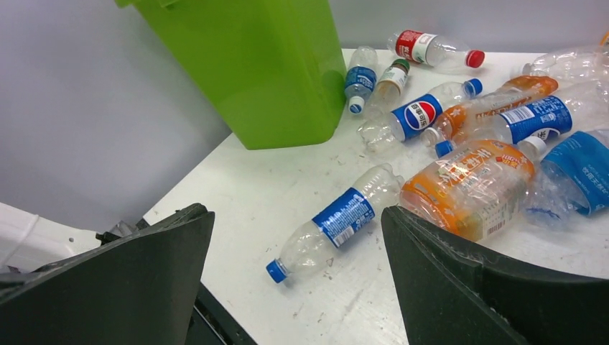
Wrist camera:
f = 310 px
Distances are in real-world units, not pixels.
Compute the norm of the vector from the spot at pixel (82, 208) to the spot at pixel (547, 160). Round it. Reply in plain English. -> Best guess: 82 cm.
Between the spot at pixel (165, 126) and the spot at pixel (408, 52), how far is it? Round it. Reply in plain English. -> Close to 59 cm.
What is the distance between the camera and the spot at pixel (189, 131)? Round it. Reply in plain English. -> 78 cm or so.
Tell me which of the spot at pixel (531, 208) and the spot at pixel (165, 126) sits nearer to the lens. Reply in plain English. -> The spot at pixel (531, 208) is closer to the camera.
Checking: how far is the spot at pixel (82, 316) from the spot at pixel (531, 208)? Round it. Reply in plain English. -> About 42 cm.
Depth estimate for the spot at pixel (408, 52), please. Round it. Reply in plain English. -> About 69 cm.
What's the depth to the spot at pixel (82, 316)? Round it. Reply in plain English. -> The camera is 6 cm from the spot at pixel (82, 316).
